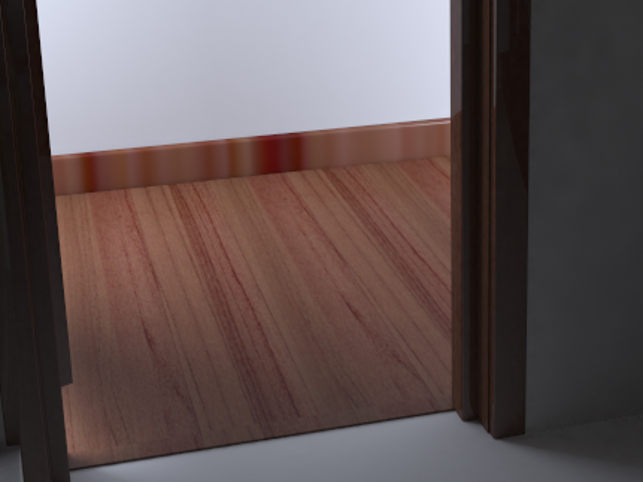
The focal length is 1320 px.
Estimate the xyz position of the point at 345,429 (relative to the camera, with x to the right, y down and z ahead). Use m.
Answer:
(0.04, 0.33, 2.39)

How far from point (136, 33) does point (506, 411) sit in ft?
5.55

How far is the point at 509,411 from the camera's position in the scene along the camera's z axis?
232cm

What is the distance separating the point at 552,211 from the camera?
2.21m

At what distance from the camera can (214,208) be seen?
3490 millimetres

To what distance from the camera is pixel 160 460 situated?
2322 millimetres

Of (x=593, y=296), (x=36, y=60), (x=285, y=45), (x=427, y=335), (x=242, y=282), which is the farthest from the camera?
(x=285, y=45)

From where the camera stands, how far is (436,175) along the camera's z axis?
368cm

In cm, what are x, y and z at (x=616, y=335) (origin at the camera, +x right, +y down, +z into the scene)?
(52, 17, 232)

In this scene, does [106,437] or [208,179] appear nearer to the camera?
[106,437]

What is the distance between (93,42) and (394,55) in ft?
2.74

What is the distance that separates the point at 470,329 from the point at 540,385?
6.1 inches

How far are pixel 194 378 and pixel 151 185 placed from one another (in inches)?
46.5

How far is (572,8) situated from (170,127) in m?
1.76

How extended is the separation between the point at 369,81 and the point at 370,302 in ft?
3.36

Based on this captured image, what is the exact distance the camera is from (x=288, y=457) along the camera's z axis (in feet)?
7.59

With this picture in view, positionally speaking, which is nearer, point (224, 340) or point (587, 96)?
point (587, 96)

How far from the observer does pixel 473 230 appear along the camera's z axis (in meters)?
2.27

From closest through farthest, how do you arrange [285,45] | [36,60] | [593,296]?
[36,60], [593,296], [285,45]

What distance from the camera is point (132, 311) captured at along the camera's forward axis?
290cm

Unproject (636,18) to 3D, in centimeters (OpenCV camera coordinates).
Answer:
(51, -36, 212)

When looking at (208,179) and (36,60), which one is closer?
(36,60)

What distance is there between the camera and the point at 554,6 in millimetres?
2080
